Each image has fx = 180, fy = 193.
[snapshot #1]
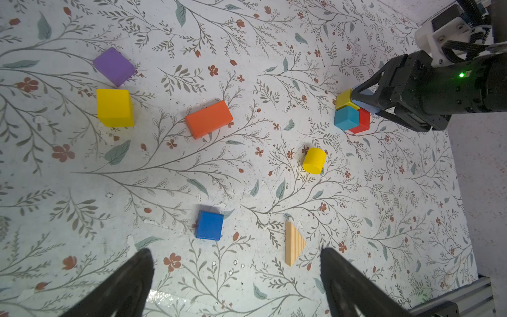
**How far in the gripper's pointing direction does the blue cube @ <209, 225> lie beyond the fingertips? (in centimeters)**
10 cm.

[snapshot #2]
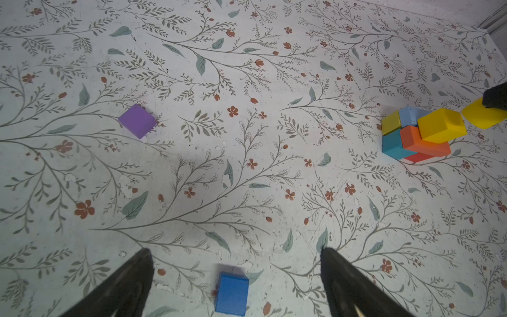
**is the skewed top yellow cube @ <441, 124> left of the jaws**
No.

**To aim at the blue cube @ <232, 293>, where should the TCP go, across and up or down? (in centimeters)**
Left 1 cm and down 10 cm.

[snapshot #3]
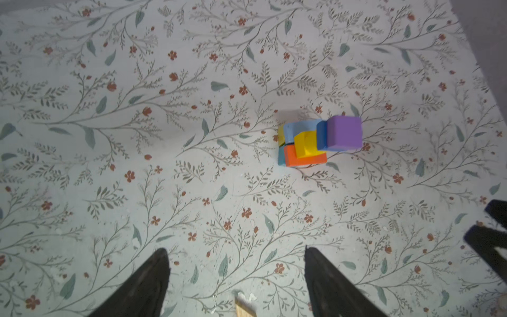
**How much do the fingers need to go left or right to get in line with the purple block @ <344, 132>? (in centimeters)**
Right 11 cm.

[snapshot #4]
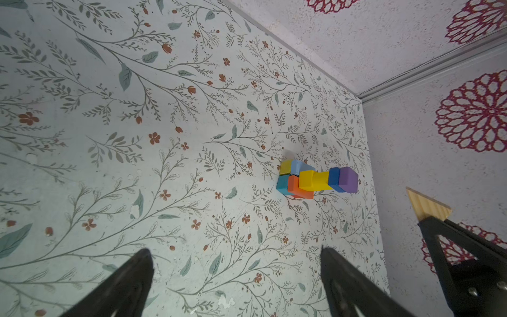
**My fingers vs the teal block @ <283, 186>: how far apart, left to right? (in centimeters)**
Right 9 cm.

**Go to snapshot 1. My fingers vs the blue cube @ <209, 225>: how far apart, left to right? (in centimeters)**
Left 3 cm.

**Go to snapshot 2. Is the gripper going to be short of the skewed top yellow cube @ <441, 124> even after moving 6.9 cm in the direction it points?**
Yes.

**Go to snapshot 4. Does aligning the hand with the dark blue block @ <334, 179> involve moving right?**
Yes.

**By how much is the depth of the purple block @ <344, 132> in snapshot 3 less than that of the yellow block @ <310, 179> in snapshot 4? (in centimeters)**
15 cm.

